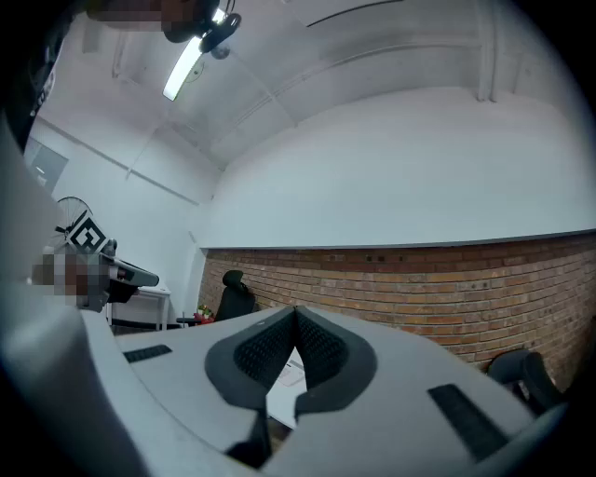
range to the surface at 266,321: 8 cm
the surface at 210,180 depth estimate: 247 cm
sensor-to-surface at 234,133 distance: 190 cm
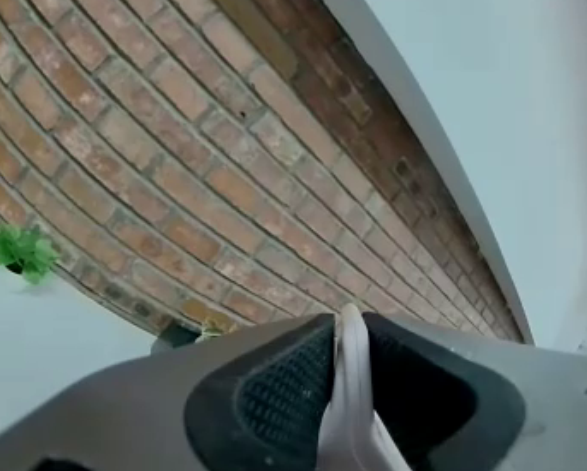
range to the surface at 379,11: 29 cm
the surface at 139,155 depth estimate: 41 cm
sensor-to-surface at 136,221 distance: 44 cm
